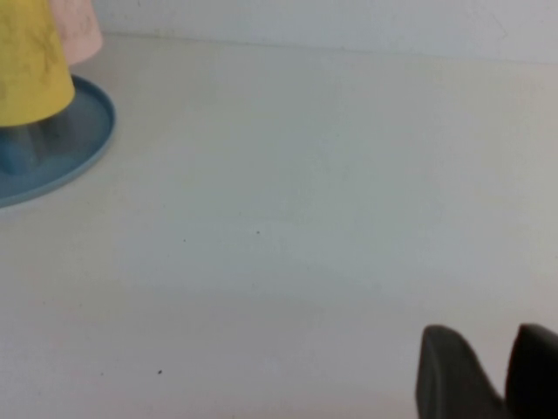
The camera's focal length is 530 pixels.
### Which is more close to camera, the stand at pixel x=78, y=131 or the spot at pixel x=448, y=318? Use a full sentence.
Depth-wise, of the stand at pixel x=78, y=131 and the spot at pixel x=448, y=318, the nearer is the spot at pixel x=448, y=318.

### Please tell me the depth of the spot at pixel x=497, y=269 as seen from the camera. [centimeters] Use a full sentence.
The range from the camera to the spot at pixel x=497, y=269 is 31.9 cm.

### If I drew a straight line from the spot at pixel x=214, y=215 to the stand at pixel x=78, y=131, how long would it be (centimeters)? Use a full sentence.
distance from the spot at pixel x=214, y=215 to the stand at pixel x=78, y=131 is roughly 13.9 cm

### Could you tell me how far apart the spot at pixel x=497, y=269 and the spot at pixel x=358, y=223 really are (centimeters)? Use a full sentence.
The distance separating the spot at pixel x=497, y=269 and the spot at pixel x=358, y=223 is roughly 8.7 cm.

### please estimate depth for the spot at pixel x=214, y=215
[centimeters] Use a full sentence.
The spot at pixel x=214, y=215 appears at a camera distance of 34.1 cm.

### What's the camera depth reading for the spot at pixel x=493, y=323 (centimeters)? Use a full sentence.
The depth at the spot at pixel x=493, y=323 is 29.0 cm.

